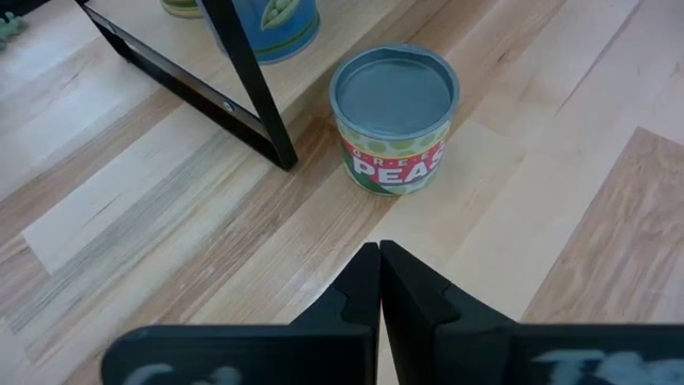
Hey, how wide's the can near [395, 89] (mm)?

57 millimeters.

